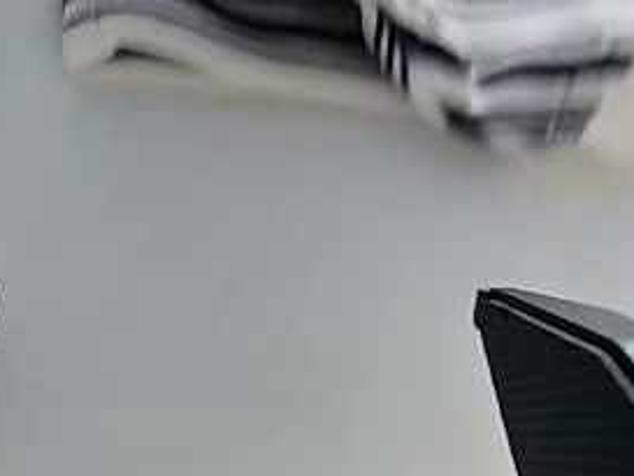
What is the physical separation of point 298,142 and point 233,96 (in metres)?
0.014

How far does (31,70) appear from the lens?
115 millimetres

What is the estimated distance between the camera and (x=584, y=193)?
140 mm

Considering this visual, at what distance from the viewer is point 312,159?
0.411 ft

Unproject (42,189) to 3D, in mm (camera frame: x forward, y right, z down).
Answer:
(110, -44, -8)

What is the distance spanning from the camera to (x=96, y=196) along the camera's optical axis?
0.113 metres

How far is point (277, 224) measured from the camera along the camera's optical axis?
0.394 ft

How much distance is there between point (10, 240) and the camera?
0.349 feet

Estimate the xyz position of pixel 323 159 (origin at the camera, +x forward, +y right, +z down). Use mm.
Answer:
(126, 1, -14)

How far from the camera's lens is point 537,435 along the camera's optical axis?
0.088 m

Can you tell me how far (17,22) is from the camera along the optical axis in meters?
0.116

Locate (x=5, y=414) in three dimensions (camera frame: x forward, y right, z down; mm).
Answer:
(97, -45, 25)

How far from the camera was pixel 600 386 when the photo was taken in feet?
0.235
